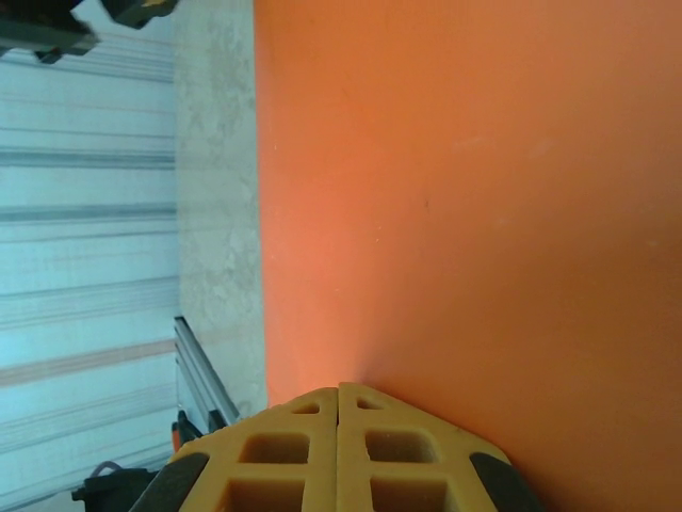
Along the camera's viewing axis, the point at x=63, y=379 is 62 cm out.
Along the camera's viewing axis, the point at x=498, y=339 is 6 cm out.
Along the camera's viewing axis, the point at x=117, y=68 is 53 cm out.
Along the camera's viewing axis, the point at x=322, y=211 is 11 cm out.
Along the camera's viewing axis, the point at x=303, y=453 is 7 cm out.
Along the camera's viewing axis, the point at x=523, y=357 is 6 cm out.
